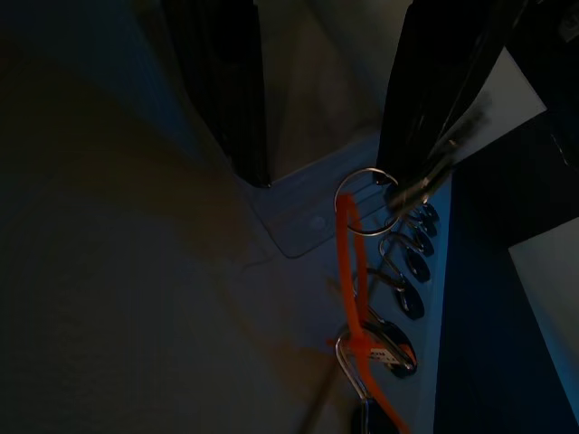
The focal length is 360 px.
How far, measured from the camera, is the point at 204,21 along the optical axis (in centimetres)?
6.2

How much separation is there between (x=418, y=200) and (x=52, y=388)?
0.102 metres

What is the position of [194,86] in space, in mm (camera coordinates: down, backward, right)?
(-28, -74, -20)

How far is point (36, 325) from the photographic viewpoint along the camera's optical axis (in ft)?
0.306

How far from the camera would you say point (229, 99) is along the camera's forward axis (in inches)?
2.97

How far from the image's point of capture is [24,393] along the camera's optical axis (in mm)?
80

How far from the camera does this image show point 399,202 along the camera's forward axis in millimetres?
90

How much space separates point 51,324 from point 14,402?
23 millimetres

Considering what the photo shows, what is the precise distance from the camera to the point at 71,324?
3.79 inches

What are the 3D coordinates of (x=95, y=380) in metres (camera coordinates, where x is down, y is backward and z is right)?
(0.042, -0.095, -0.052)

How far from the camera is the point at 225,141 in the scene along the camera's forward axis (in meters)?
0.088

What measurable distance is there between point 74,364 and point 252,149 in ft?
0.239

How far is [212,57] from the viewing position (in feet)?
0.219

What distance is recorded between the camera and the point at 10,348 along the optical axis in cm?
8.7

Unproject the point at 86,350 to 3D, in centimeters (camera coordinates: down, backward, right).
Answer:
(3.4, -9.6, -5.5)
